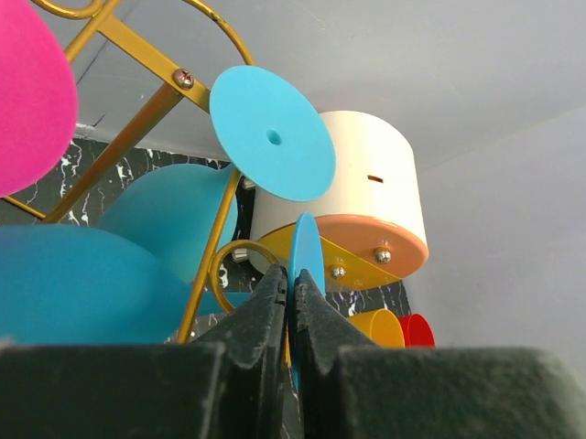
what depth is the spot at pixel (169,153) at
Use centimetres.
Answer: 57.1 cm.
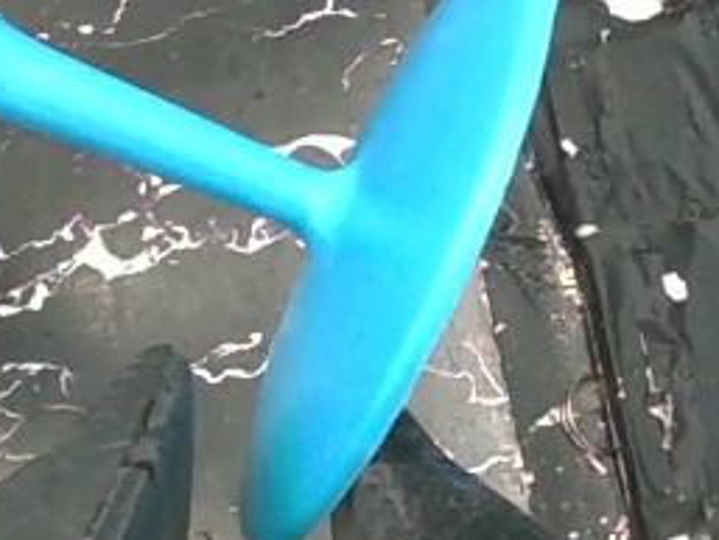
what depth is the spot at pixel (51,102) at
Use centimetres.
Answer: 12.6 cm.
